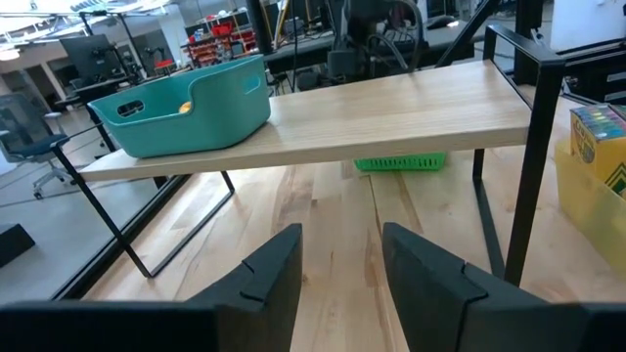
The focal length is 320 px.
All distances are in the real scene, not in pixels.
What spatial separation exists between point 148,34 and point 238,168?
3.730 meters

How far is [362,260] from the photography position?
304 millimetres

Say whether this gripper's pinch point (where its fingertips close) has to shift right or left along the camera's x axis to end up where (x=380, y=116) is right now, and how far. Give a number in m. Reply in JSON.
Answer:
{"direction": "right", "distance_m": 0.041}

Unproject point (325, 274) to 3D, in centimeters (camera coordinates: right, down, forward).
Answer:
(0.9, 9.0, 29.9)

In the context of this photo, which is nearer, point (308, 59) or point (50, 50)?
point (308, 59)

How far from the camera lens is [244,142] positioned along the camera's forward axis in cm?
27.8

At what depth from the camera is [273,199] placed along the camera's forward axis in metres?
0.469

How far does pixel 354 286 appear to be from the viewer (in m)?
0.277

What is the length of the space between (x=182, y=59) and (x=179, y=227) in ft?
11.856

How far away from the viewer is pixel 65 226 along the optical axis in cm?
258.7

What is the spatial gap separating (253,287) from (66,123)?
159.86 inches

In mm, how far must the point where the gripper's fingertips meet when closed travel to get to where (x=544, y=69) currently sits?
138

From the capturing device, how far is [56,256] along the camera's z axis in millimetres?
2178

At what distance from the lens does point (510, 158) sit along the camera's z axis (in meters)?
0.424

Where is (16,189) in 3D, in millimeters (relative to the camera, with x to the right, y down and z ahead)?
(-3455, 118, 3614)

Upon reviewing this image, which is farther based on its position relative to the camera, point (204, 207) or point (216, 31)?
point (216, 31)

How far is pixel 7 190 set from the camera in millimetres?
3631

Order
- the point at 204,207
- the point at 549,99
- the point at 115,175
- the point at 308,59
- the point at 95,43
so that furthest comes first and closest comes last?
the point at 95,43 → the point at 308,59 → the point at 204,207 → the point at 115,175 → the point at 549,99

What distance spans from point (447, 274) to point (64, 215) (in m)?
3.564

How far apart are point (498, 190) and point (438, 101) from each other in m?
0.189

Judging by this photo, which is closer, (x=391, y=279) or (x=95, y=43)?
(x=391, y=279)

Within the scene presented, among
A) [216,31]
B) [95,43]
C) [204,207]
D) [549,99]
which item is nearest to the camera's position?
[549,99]

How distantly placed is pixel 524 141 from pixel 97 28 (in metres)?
3.861

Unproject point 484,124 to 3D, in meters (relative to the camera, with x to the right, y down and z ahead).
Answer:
(0.103, -0.033, 0.191)

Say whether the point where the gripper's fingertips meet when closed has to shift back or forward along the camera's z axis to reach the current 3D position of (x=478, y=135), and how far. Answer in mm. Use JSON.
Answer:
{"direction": "forward", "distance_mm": 77}

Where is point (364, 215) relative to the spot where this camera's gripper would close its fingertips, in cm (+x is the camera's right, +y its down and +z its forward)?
(4.6, 2.3, 25.7)

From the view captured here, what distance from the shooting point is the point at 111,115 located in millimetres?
309
